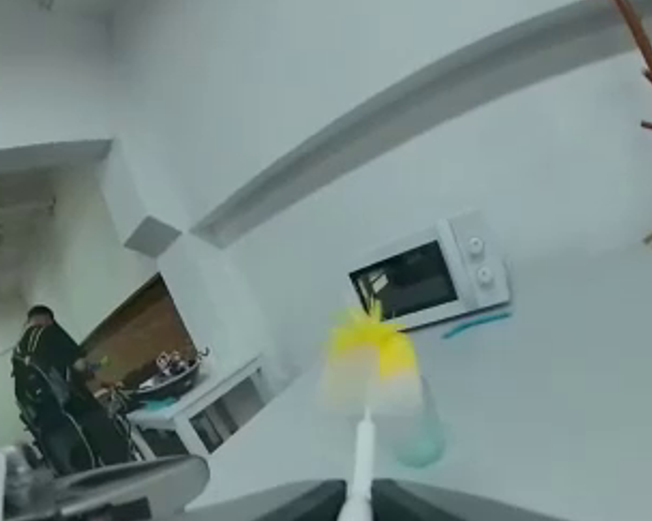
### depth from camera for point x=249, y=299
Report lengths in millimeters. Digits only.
1731

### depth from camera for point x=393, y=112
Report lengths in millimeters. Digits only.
1137

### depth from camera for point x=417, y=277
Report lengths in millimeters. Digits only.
795

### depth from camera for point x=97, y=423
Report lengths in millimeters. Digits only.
1532

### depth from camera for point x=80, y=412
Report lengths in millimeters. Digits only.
1489

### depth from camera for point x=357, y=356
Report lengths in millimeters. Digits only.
178

